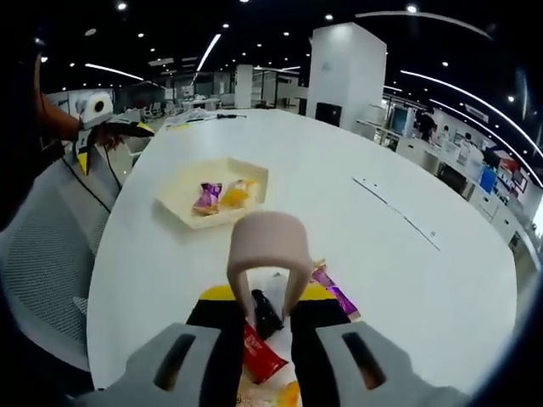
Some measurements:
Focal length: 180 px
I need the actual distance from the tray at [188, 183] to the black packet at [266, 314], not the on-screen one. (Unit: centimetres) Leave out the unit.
30.4
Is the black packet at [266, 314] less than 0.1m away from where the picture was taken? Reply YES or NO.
NO
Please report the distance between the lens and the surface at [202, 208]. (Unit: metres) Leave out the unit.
0.270
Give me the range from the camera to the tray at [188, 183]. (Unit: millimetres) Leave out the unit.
353
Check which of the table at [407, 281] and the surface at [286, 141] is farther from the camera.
surface at [286, 141]
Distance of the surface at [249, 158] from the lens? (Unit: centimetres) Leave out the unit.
49.1
